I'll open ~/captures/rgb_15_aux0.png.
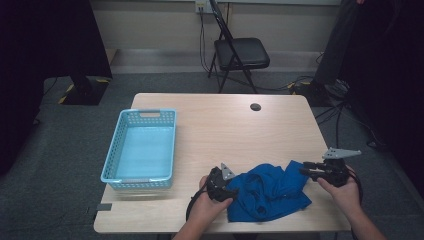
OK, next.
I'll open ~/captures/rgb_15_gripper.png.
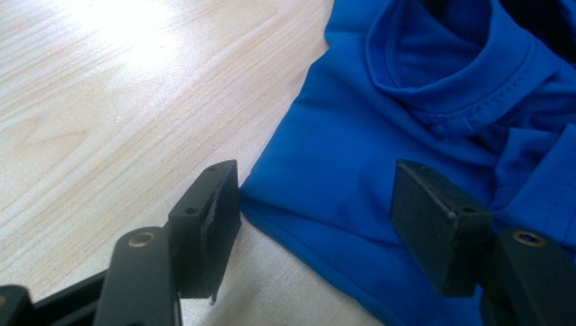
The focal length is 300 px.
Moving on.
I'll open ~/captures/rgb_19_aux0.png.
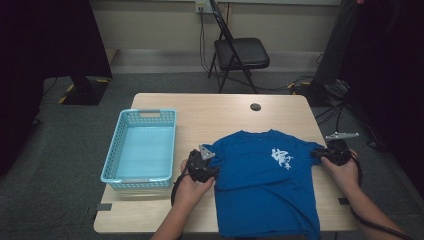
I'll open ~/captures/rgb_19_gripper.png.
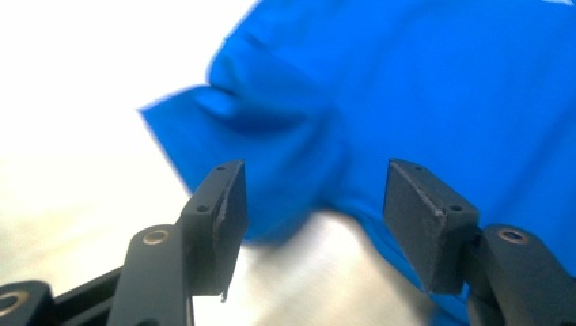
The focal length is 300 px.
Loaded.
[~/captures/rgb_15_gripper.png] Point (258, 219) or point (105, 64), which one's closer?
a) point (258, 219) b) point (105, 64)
a) point (258, 219)
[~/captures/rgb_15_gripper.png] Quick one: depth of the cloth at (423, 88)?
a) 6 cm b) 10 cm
b) 10 cm
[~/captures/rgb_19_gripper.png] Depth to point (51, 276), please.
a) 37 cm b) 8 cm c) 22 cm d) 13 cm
d) 13 cm
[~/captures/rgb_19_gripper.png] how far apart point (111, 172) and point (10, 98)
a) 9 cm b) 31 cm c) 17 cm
a) 9 cm
